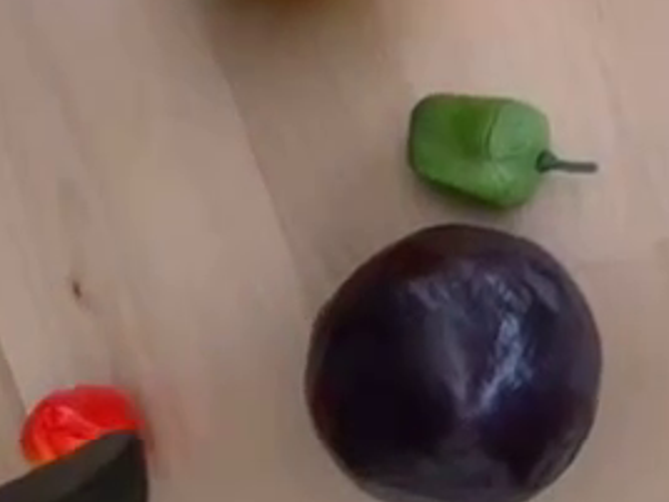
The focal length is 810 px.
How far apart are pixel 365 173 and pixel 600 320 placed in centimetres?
7.3

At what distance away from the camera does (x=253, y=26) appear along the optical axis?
230 mm

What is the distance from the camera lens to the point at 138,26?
237 mm

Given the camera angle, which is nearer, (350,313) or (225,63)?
(350,313)

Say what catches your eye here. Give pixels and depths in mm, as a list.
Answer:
- small green pepper (485, 148): 193 mm
- purple ball (455, 368): 160 mm

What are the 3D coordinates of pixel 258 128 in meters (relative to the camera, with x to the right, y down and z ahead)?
(-0.021, -0.033, 0.229)

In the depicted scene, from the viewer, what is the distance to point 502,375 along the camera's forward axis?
159 millimetres

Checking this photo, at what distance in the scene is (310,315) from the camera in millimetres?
224

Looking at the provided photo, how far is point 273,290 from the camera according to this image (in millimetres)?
226

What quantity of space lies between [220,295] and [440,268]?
3.18 inches

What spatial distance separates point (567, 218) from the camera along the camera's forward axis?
211mm

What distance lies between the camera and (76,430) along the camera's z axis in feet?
0.68

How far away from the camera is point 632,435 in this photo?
0.674 feet

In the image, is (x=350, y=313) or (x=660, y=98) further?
(x=660, y=98)

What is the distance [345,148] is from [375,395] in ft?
0.27

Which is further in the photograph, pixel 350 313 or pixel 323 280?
pixel 323 280

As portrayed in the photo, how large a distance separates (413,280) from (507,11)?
0.09 metres

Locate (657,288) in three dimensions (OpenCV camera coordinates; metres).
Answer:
(0.083, 0.010, 0.206)
